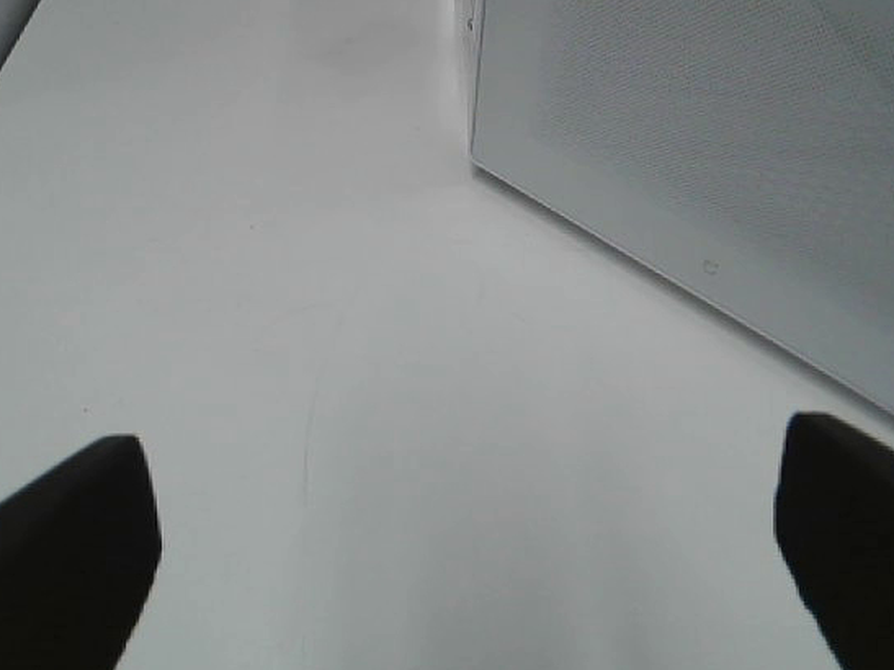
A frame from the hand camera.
Q1. How much must you move, and which ways, to put your fingers on the microwave at 764,126? [cm] Use signs: + is right and up and forward.
A1. +13.4, +2.3, +26.3

